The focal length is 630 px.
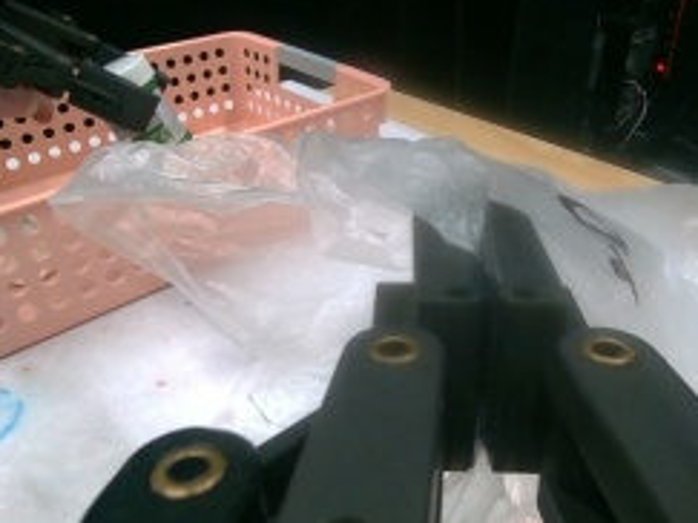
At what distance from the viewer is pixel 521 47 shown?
4.589 ft

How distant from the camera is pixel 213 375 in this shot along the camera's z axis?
0.315 meters

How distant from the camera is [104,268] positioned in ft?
1.131

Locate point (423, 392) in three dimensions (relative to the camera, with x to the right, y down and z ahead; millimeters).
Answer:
(8, 14, 65)

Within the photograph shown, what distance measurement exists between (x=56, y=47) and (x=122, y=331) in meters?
0.163

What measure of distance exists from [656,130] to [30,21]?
1.881 metres

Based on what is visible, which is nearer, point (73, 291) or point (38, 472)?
point (38, 472)

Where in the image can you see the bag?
(412,182)

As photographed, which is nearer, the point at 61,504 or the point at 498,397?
the point at 498,397

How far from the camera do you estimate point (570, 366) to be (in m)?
0.068

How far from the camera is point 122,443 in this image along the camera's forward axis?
0.284 metres

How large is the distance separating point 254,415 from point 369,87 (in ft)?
0.784

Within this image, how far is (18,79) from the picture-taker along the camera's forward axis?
30.7 cm

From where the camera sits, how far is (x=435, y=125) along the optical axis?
603mm

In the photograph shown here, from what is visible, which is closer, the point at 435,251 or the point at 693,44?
the point at 435,251

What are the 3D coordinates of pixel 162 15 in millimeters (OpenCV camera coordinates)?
(-305, -406, 1047)

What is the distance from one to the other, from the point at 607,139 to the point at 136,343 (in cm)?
178.2

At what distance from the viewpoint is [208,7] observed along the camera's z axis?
110.5cm
